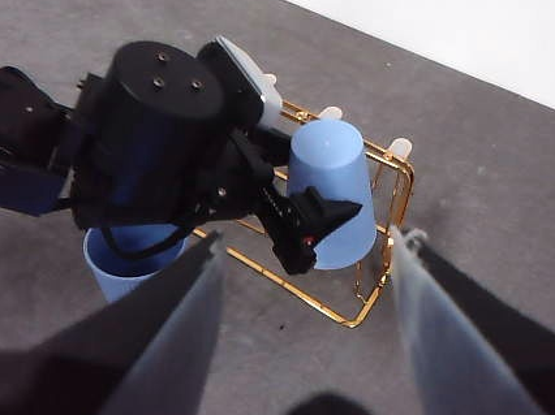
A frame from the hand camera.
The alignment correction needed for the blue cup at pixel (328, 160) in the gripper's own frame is 0.2 inches to the right and 2.8 inches down.
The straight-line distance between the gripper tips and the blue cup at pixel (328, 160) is 8.7 inches.
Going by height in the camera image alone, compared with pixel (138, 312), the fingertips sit higher.
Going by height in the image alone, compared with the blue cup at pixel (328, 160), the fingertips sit lower.
